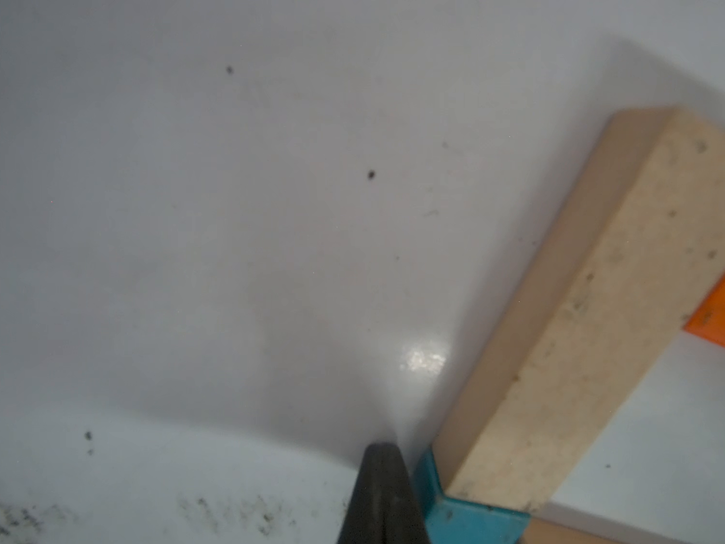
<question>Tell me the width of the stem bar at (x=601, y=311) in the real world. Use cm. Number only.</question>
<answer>3.2</answer>
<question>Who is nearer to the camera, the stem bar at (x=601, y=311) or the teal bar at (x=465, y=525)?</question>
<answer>stem bar</answer>
